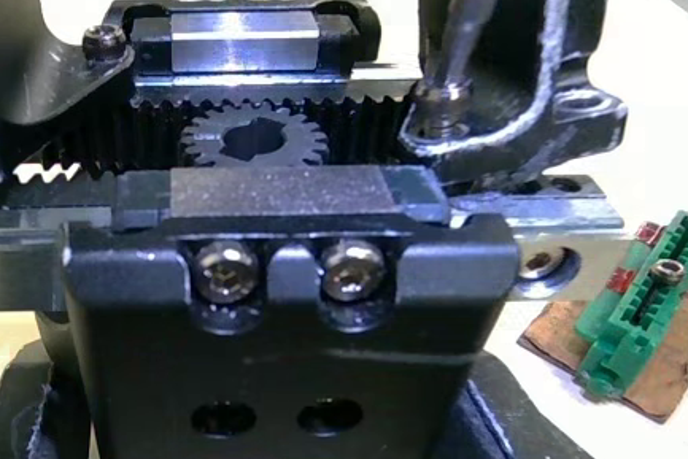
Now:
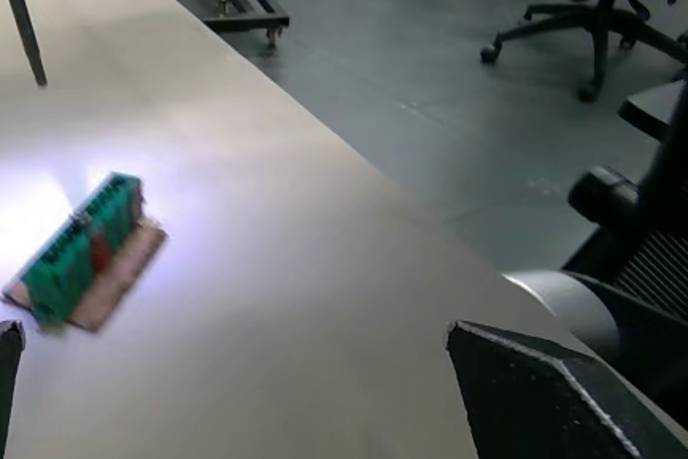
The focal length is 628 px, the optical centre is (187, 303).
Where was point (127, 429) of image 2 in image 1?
out of view
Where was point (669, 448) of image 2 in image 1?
on the gripper
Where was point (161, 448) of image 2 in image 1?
out of view
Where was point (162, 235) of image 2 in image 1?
out of view
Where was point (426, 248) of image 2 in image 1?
out of view
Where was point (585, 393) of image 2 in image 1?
on the gripper
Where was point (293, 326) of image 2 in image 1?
out of view
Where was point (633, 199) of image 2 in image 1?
out of view
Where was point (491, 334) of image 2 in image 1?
on the gripper
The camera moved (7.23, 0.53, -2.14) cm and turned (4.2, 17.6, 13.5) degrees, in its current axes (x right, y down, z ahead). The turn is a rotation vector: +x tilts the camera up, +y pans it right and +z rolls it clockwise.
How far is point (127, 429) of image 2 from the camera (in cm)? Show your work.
In image 1: out of view, so can't triangulate
Depth ~ 12.7 cm
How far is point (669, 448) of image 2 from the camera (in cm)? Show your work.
In image 1: it moves with the camera, so can't triangulate
Depth ~ 6.4 cm
